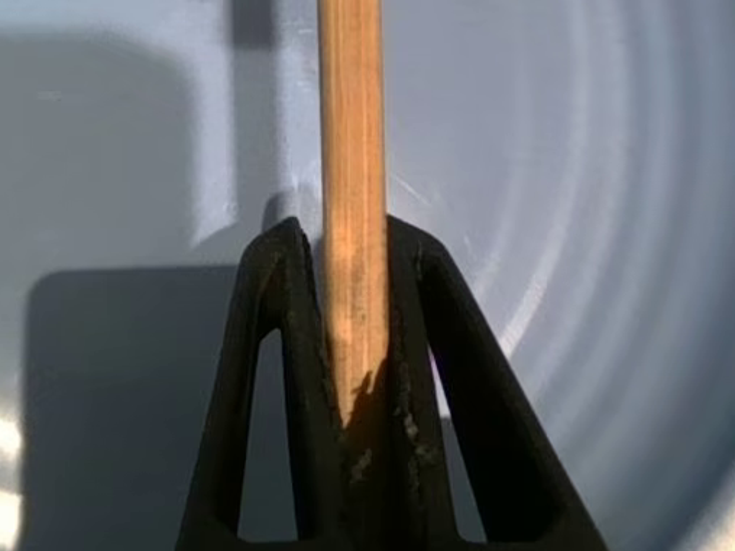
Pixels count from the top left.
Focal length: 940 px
Guess how far the point at (714, 508) is from the lens. Measure in mm. Return JSON. Answer: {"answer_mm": 148}
Can you tell if the point at (112, 550) is more than 300 mm away from the camera? Return JSON. Answer: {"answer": false}
Is the point at (265, 185) less than 100 mm away from where the picture was taken? Return JSON. Answer: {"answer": false}
Distance from camera to the point at (656, 198): does it exceed 100 mm? Return JSON. Answer: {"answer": true}
What's the distance from my viewpoint to the point at (35, 466) (mm)? Return JSON. Answer: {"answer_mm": 135}
What is the direct line distance between the point at (714, 508) and the point at (87, 190) (mm)? Return JSON. Answer: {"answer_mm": 108}
How far do you reckon the point at (112, 550) is from the point at (265, 185) (mm)? Return JSON. Answer: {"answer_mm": 60}
